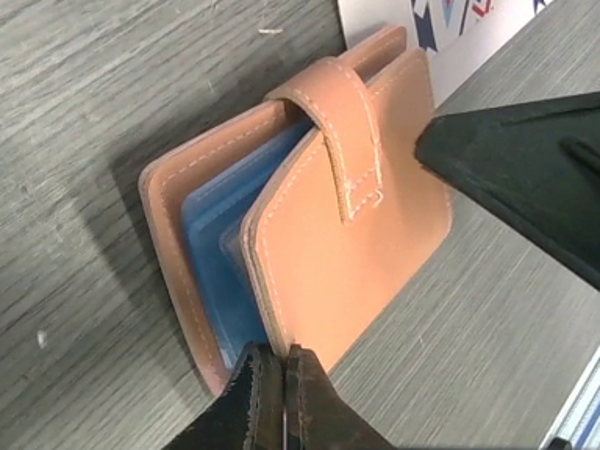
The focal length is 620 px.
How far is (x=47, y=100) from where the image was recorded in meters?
0.12

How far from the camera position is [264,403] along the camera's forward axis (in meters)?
0.10

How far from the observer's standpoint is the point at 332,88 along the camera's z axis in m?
0.15

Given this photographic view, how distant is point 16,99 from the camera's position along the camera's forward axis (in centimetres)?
12.0

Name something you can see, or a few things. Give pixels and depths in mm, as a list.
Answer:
- tan leather wallet (333,214): 152 mm

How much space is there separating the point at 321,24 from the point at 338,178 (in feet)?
0.17

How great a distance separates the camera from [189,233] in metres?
0.14

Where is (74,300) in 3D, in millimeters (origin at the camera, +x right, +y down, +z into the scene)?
(-50, 17, 135)

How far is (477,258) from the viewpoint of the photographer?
0.27m

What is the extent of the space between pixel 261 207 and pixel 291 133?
0.108 ft

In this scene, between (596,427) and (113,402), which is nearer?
(113,402)

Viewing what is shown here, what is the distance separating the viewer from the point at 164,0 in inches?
5.50

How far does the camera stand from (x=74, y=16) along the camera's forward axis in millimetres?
125

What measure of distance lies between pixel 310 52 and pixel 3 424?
0.12 metres

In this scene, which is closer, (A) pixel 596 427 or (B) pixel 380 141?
(B) pixel 380 141

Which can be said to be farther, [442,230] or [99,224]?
[442,230]

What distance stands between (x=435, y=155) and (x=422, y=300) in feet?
0.32

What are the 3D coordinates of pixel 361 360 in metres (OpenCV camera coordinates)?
(0.022, 0.049, 0.220)
